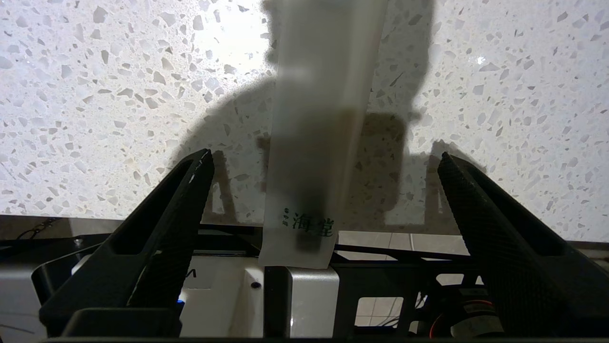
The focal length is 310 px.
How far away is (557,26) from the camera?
12.4cm

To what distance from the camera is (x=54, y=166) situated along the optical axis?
13.5 cm

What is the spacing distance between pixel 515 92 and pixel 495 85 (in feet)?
0.035

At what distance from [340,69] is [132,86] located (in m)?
0.085

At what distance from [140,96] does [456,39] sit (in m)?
0.131

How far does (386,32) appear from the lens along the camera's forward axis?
0.400 ft

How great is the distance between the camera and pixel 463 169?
0.112 metres

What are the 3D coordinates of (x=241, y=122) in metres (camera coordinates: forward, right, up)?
(0.132, -0.028, 0.021)

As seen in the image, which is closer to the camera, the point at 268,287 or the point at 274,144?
the point at 274,144

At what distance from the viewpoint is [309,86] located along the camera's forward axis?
0.126 metres

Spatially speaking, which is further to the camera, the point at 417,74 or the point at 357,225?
the point at 357,225

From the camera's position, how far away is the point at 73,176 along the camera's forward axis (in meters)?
0.138

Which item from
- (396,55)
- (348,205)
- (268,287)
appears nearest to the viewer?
(396,55)

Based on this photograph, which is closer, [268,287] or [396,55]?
[396,55]

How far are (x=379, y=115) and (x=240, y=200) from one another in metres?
0.076

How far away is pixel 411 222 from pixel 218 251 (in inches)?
9.95

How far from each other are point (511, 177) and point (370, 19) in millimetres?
103

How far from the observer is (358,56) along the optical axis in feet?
0.407

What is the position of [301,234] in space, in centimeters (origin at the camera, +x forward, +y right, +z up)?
(14.2, -0.2, -2.9)

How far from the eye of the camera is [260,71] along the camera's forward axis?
4.91 inches

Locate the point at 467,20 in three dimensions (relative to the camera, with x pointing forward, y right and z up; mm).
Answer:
(122, 65, 61)

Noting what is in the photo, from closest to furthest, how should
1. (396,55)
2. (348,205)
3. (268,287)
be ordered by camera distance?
(396,55) → (348,205) → (268,287)

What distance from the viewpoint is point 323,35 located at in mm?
120
